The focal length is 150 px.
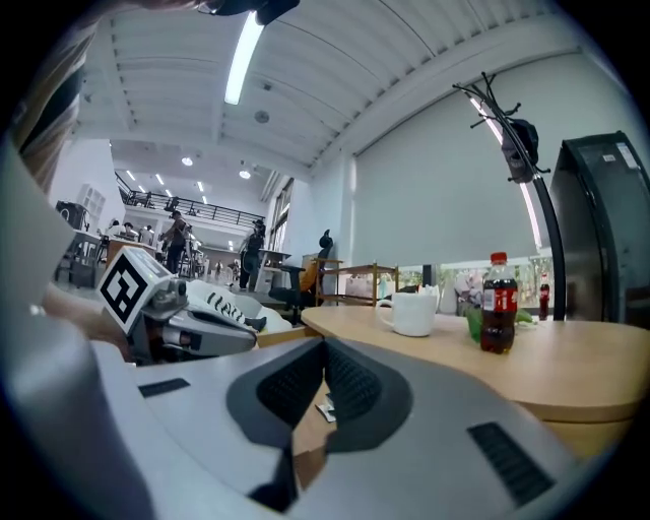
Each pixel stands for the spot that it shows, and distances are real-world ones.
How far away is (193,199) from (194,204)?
0.998 feet

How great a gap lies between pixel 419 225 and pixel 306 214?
2.261 metres

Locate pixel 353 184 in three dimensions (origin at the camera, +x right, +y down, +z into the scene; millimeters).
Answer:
(394, -1147, 2161)

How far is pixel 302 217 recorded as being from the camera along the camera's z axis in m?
3.172

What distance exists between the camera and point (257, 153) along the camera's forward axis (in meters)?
2.460

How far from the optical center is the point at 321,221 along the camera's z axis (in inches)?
94.87

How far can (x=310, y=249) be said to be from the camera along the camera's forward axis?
8.488 feet

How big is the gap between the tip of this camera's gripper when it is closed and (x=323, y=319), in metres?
0.347

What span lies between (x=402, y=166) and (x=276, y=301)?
100.21 inches

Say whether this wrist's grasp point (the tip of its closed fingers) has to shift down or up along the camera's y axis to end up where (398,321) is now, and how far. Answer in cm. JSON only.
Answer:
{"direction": "down", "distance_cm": 7.9}

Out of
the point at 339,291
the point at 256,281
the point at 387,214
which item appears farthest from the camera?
the point at 256,281

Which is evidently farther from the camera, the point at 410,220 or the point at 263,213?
the point at 263,213

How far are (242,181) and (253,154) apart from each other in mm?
4829

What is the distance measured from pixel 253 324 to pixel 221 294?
1.473 ft

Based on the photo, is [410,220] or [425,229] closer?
[425,229]

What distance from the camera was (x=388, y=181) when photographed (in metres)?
1.629

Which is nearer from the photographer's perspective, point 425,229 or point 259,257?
point 425,229

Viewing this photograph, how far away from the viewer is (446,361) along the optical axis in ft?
0.554

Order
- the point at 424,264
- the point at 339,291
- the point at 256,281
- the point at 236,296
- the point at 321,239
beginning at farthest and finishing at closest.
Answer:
the point at 256,281
the point at 321,239
the point at 339,291
the point at 236,296
the point at 424,264

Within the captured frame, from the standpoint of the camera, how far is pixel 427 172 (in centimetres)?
121.8

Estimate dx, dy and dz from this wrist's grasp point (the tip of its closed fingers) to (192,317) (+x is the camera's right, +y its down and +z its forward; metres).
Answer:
(-0.151, 0.014, 0.031)

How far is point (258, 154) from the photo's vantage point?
2.475m

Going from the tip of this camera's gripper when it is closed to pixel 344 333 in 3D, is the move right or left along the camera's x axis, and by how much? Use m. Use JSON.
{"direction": "right", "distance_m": 0.043}

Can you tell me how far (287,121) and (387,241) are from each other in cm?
244.8

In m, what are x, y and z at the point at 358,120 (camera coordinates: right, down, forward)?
(0.447, -2.081, 1.786)

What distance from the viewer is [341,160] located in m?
2.207

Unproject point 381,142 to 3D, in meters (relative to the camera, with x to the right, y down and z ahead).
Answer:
(0.758, -1.667, 1.794)
